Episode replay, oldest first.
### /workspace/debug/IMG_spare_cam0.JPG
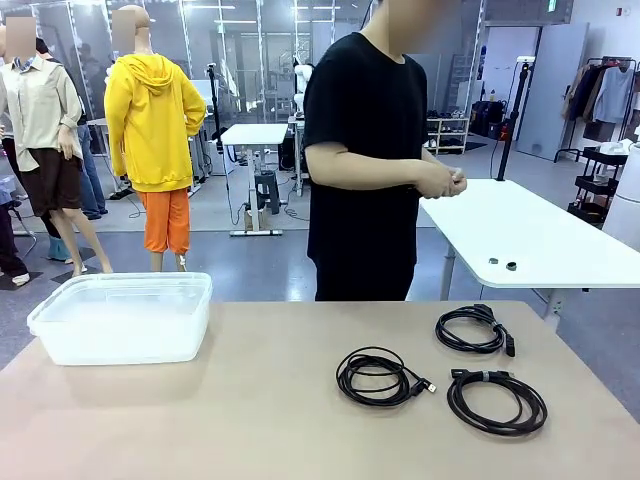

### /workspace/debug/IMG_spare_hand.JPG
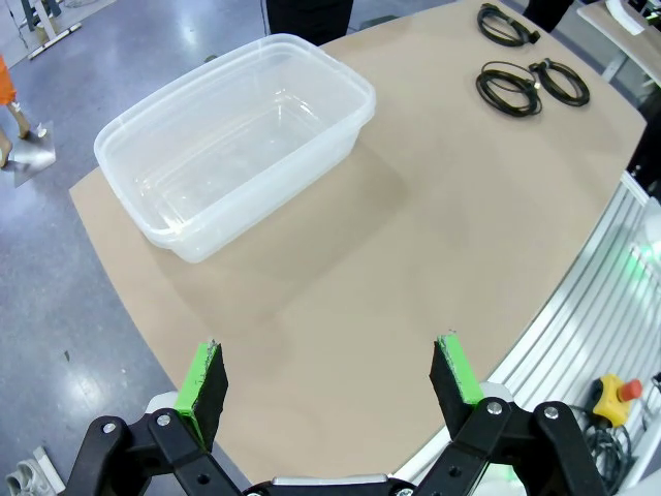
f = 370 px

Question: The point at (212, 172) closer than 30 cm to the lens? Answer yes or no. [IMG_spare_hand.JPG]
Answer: no

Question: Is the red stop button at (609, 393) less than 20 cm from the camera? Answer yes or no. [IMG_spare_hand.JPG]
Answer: no

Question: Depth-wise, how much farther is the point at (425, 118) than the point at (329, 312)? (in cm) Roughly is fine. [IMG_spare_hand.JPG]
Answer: By about 15 cm.

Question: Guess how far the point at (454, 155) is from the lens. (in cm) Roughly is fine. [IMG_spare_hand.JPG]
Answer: The camera is 56 cm from the point at (454, 155).

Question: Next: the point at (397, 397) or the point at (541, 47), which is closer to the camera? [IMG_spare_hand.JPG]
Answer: Going with the point at (397, 397).

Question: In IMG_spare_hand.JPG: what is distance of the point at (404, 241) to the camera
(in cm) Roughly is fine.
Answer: Around 49 cm.

